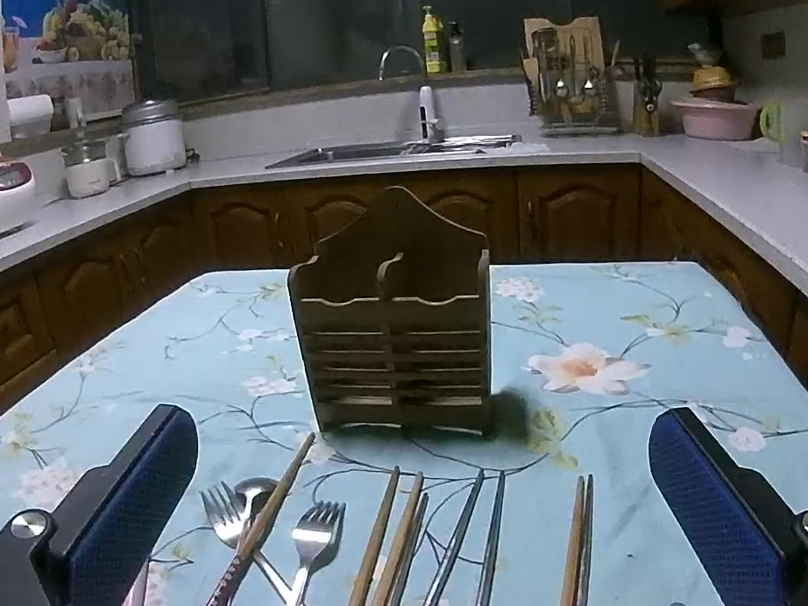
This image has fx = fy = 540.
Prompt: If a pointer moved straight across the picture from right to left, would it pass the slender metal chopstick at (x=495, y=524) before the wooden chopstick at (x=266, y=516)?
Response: yes

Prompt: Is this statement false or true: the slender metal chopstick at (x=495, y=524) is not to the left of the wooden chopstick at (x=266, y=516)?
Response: true

